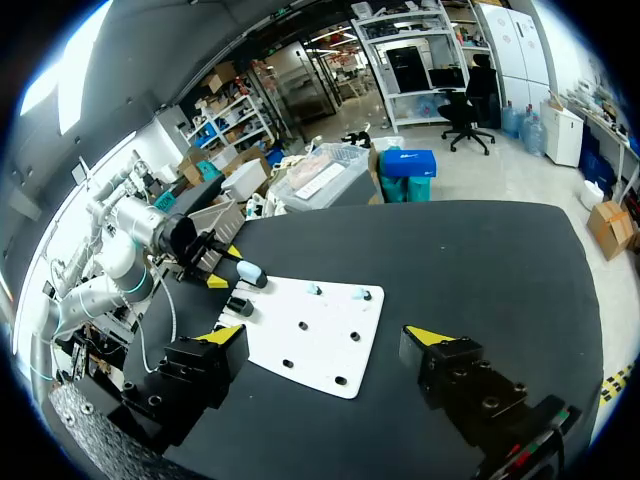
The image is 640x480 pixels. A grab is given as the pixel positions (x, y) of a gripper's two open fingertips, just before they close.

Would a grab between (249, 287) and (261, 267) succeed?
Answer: Yes

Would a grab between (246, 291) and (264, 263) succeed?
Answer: Yes

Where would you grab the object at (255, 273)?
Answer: [[248, 288], [260, 266]]

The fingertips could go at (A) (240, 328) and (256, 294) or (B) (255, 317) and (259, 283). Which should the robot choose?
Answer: A

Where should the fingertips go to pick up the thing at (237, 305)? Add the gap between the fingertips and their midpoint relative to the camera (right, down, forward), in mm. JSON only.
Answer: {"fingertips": [[242, 327], [246, 293]], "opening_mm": 71, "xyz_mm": [-144, 106, 349]}

